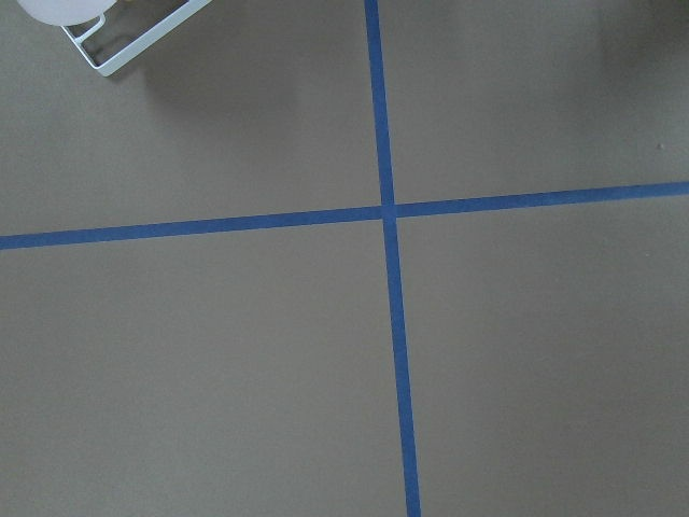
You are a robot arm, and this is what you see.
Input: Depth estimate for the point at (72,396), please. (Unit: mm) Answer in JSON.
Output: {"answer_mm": 374}
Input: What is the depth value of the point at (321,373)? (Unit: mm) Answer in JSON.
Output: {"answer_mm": 371}
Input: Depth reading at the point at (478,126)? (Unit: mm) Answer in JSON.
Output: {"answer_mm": 376}
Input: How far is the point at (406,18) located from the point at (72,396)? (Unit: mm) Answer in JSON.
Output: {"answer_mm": 379}
